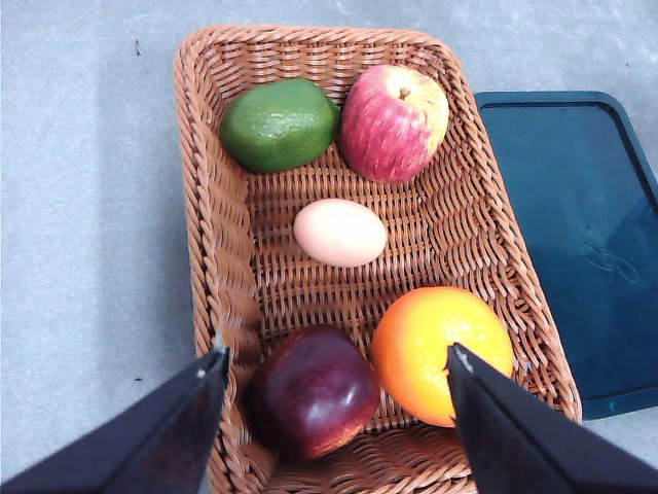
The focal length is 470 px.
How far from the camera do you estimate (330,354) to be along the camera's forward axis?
0.234m

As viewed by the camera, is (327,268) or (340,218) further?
(327,268)

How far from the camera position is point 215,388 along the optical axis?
4.40 inches

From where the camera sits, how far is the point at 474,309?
0.847ft

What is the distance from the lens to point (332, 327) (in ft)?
0.824

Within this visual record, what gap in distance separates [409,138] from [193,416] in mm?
232

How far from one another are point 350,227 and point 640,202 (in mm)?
277

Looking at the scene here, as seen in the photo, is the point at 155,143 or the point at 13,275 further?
the point at 155,143

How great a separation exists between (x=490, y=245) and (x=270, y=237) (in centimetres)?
14.5

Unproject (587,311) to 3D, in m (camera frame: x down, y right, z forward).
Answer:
(0.049, 0.184, 0.352)

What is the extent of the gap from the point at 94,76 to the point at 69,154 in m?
0.070

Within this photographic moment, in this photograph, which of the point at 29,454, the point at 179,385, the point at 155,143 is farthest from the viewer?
the point at 155,143

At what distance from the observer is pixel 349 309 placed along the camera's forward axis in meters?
0.307

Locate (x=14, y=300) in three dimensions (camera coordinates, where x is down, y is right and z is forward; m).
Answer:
(0.032, -0.195, 0.280)

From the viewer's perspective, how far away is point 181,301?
0.980ft

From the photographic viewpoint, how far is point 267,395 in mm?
230

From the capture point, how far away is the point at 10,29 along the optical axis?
0.352m

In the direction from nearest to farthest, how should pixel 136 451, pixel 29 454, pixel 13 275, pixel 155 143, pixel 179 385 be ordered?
pixel 136 451 < pixel 179 385 < pixel 29 454 < pixel 13 275 < pixel 155 143

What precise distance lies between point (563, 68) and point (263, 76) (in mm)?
300

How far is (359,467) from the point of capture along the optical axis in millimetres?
237

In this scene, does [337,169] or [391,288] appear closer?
[391,288]

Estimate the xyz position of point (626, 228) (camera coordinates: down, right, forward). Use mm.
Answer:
(-14, 235, 389)

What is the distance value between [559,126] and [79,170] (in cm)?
39.0
